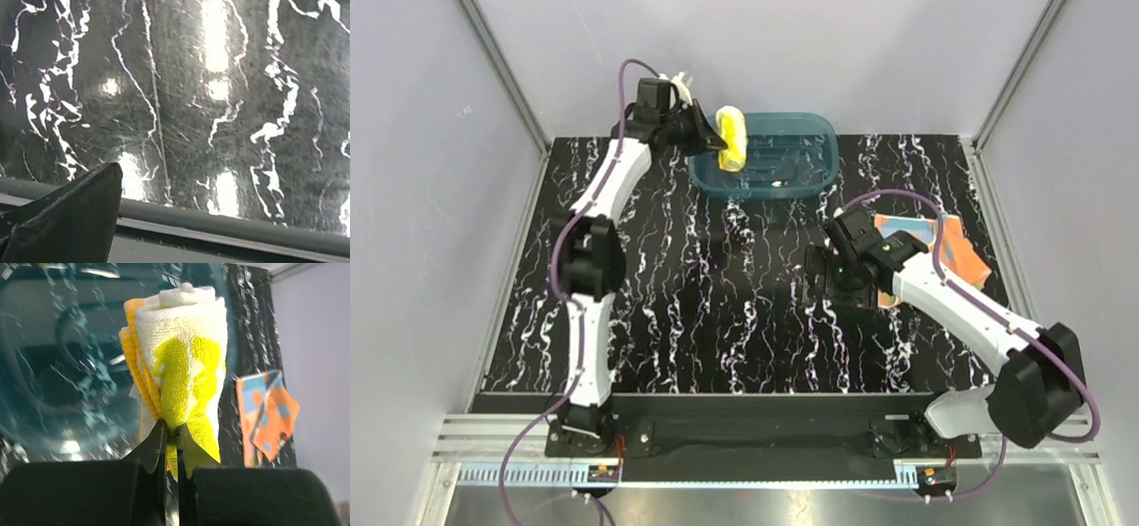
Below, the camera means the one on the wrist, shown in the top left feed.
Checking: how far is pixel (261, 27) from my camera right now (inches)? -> 9.2 in
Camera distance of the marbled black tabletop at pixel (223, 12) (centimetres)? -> 23.9 cm
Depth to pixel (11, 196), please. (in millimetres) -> 411 mm
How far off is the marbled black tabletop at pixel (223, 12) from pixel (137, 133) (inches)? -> 4.4 in
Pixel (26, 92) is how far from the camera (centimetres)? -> 33.3 cm
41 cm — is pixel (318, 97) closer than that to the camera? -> Yes
